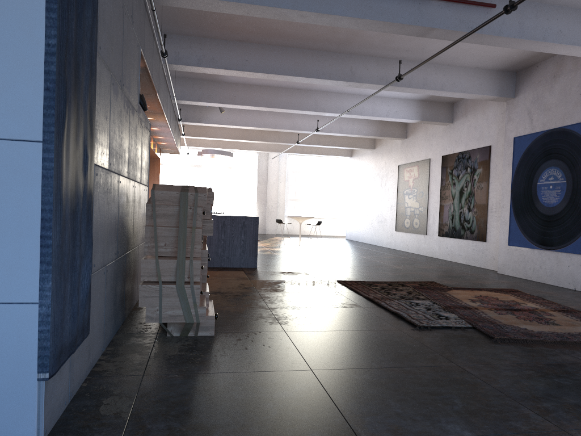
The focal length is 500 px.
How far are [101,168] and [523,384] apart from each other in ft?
10.4

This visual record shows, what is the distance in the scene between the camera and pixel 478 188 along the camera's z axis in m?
11.4

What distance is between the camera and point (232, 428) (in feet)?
8.16

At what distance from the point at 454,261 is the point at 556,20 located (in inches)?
264

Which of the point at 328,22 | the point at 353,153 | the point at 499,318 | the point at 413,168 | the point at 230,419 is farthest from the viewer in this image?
the point at 353,153

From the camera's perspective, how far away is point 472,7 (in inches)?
254

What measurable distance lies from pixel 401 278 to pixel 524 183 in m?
3.07

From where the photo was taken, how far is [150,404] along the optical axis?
2744mm

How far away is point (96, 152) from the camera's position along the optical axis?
3.22 m

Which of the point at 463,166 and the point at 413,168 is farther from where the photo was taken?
the point at 413,168

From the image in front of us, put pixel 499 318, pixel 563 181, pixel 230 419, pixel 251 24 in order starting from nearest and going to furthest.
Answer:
1. pixel 230 419
2. pixel 499 318
3. pixel 251 24
4. pixel 563 181

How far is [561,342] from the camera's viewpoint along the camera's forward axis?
4524 millimetres

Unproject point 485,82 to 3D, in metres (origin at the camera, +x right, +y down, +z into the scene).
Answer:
(3.34, -2.82, 9.69)

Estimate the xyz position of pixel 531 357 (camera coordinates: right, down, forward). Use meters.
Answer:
(1.75, 1.02, 3.99)

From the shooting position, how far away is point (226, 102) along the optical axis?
11.5 metres

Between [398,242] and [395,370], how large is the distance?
41.5 ft

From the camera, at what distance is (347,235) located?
21.4 meters

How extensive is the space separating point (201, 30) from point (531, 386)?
7247 millimetres

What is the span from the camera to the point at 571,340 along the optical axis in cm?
455

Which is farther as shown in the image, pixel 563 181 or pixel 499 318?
pixel 563 181

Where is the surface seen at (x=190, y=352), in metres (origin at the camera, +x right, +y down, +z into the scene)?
(-0.91, 0.92, 3.76)

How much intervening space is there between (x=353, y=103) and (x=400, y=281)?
220 inches

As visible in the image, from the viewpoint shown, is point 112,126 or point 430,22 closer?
point 112,126
